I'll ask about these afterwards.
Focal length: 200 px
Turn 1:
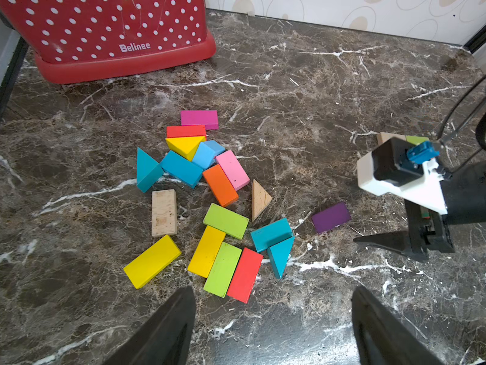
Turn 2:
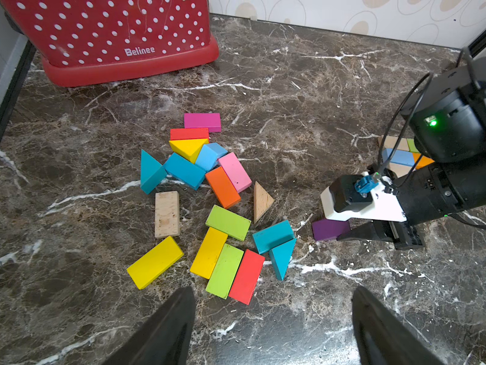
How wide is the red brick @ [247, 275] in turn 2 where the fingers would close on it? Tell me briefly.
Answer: Around 0.030 meters, I'd say.
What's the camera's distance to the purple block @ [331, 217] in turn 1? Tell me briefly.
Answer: That's 0.341 meters.
